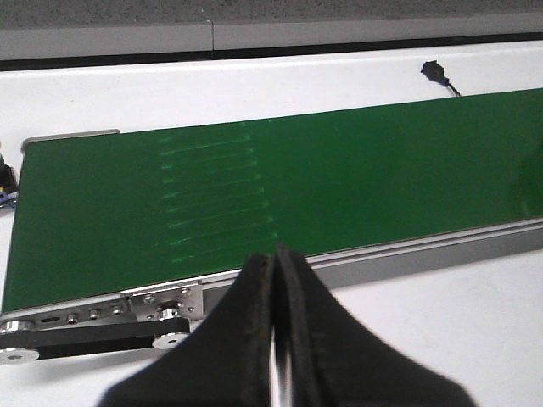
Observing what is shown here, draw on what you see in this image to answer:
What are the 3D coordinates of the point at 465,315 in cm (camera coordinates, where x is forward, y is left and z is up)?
(36.6, -16.8, -11.4)

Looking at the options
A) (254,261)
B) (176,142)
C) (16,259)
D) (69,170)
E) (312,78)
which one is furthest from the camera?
(312,78)

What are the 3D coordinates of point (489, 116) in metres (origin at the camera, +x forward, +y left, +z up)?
(0.421, -0.218, 0.068)

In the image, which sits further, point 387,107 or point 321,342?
point 387,107

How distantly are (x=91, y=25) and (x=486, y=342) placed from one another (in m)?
0.52

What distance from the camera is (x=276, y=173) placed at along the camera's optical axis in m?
0.36

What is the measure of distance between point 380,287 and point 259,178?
149mm

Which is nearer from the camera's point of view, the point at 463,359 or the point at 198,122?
the point at 463,359

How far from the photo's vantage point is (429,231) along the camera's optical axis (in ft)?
1.09

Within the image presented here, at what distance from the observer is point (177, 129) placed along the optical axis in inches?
14.93

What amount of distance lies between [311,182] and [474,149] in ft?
0.53

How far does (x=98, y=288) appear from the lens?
284 mm

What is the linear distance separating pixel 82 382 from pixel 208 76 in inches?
14.36

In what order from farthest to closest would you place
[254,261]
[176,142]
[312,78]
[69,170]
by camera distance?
[312,78] > [176,142] > [69,170] > [254,261]

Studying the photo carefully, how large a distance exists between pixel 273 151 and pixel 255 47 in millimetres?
245

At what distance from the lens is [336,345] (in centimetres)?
6.9

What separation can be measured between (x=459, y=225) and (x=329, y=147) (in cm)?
12.7

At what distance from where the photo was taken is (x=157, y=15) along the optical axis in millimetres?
489

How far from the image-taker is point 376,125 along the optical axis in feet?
1.32

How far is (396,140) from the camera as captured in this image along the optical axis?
392mm

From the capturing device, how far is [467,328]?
0.36 meters

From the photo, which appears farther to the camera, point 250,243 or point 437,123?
point 437,123

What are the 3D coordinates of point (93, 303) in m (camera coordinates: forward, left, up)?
(0.279, 0.119, -0.079)
